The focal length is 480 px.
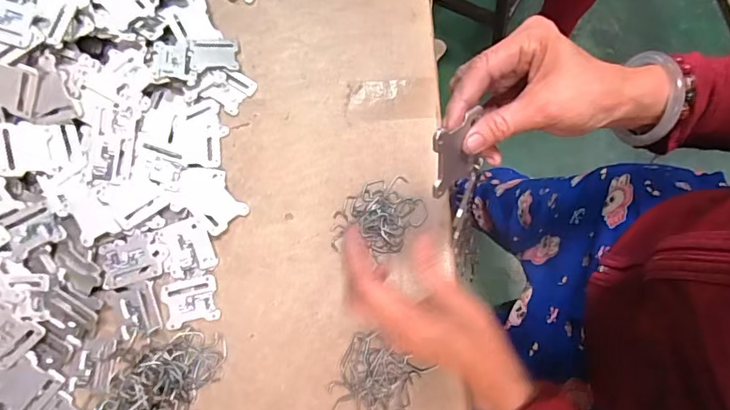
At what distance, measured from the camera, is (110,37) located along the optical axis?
554 millimetres

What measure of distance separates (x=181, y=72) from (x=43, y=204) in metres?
0.183

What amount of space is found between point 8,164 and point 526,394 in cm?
49.5

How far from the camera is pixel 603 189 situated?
53.3 cm

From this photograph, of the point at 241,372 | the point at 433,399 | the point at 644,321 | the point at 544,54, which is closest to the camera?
the point at 544,54

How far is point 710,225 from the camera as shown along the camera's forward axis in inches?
10.66

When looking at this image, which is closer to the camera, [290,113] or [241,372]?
[241,372]

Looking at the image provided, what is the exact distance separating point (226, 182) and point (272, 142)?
0.062m

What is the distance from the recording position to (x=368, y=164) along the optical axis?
501mm

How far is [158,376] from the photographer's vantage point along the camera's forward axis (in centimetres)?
45.7

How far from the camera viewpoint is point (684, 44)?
4.444ft

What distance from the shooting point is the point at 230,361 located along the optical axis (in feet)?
1.541

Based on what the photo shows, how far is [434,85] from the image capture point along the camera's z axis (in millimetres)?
513

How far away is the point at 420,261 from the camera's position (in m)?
0.460

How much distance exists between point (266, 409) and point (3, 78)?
1.278 feet

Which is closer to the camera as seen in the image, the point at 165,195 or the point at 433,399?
the point at 433,399

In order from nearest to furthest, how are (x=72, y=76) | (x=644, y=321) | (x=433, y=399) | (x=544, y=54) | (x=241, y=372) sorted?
1. (x=544, y=54)
2. (x=644, y=321)
3. (x=433, y=399)
4. (x=241, y=372)
5. (x=72, y=76)

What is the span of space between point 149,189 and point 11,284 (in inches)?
5.63

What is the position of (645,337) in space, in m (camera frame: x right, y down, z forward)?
(0.216, 0.102, 0.340)

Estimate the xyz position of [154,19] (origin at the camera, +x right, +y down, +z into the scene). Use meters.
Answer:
(-0.220, -0.198, 0.565)

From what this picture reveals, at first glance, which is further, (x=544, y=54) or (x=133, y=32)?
(x=133, y=32)

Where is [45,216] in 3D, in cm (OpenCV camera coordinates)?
(-29.7, 1.2, 50.3)

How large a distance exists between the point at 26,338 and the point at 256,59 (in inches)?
13.88
